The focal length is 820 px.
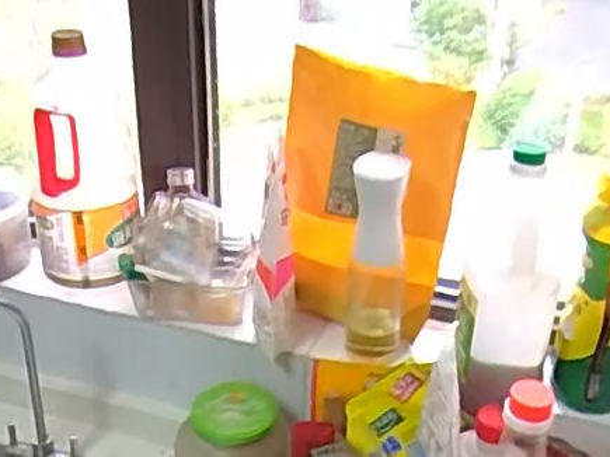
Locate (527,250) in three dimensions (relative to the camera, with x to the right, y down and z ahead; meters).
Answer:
(0.188, 0.018, 0.682)

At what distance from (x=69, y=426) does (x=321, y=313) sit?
332 mm

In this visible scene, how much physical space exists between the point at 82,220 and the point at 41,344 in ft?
0.64

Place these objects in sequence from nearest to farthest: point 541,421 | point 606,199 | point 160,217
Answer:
1. point 541,421
2. point 606,199
3. point 160,217

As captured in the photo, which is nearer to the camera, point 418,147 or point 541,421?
point 541,421

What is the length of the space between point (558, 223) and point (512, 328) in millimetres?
102

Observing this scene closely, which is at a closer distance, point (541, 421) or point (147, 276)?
point (541, 421)

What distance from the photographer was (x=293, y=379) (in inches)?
32.97

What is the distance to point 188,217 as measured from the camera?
0.89 meters

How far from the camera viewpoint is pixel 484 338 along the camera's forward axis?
725mm

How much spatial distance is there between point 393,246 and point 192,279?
8.85 inches

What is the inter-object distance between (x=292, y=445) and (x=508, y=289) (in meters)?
0.26

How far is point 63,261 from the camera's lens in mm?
893

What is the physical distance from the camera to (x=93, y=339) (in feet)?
3.08

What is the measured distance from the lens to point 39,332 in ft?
3.15

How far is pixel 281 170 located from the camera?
2.465 feet

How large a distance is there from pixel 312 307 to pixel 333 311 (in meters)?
0.03

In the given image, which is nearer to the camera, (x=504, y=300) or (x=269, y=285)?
(x=504, y=300)

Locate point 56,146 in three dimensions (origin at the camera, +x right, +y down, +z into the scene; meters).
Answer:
(-0.252, -0.083, 0.844)

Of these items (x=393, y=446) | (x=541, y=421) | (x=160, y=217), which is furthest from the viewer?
(x=160, y=217)

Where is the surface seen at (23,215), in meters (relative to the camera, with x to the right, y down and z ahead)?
(-0.324, -0.015, 0.958)

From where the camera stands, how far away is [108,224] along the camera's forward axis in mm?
859

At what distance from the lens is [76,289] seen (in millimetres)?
921
